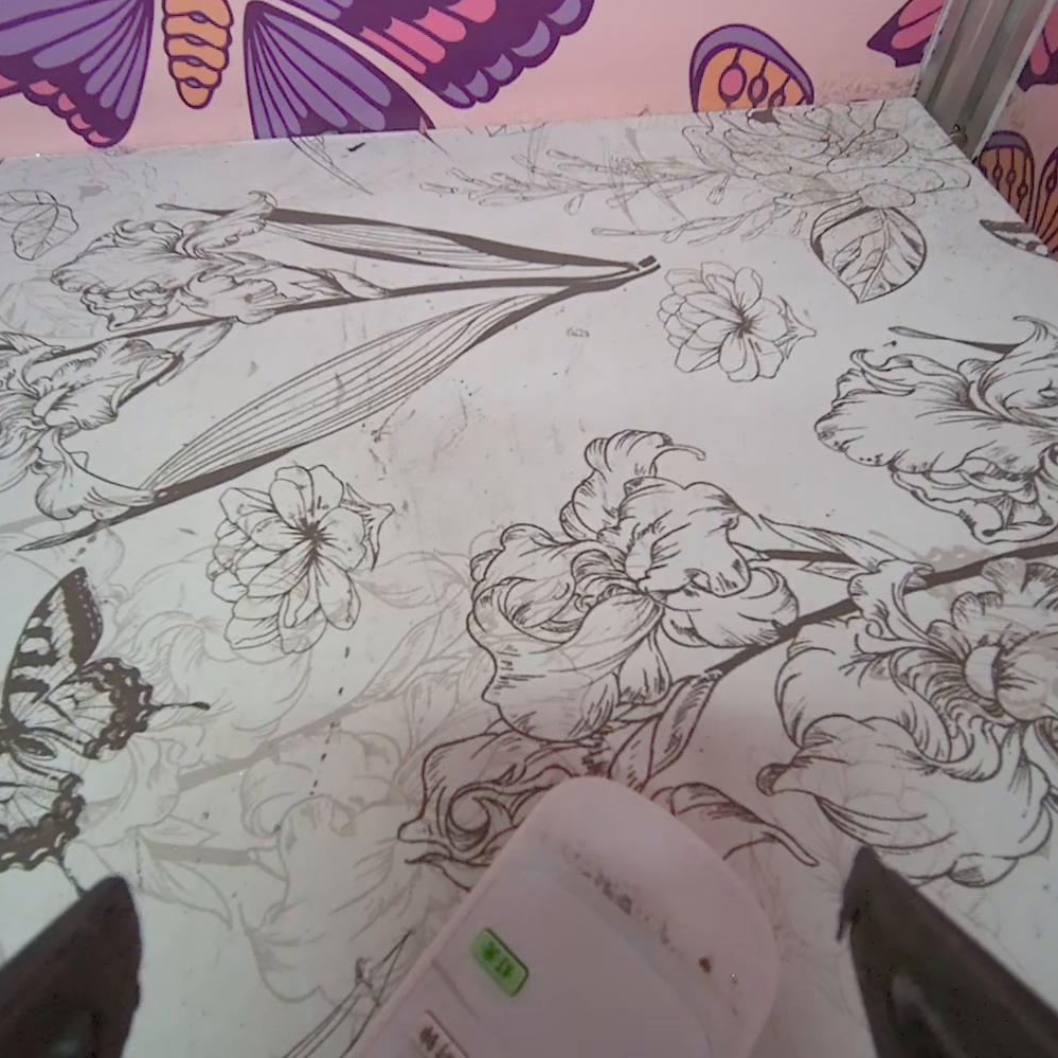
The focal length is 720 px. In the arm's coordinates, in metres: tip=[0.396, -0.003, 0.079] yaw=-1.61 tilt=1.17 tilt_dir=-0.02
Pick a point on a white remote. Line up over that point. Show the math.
White remote: at (569, 1024)
Where the gripper would land: (495, 994)
Error right in the image ~ 0.014 m
Error up in the image ~ -0.004 m
Image right, in the arm's axes = (cos(yaw), sin(yaw)) = (cos(-1.61), sin(-1.61)) = (-0.039, -0.999)
Image up, in the arm's axes = (-sin(yaw), cos(yaw)) = (0.999, -0.039)
Move = error right * image right + error up * image up = 0.014 * (-0.039, -0.999) + (-0.004) * (0.999, -0.039) = (-0.005, -0.014) m
New position = tip + move = (0.396, -0.003) + (-0.005, -0.014) = (0.391, -0.017) m
Distance to move = sqrt((-0.005)**2 + (-0.014)**2) = 0.015 m
Lined up before moving (within 0.02 m)? 0.015 < 0.02, so yes
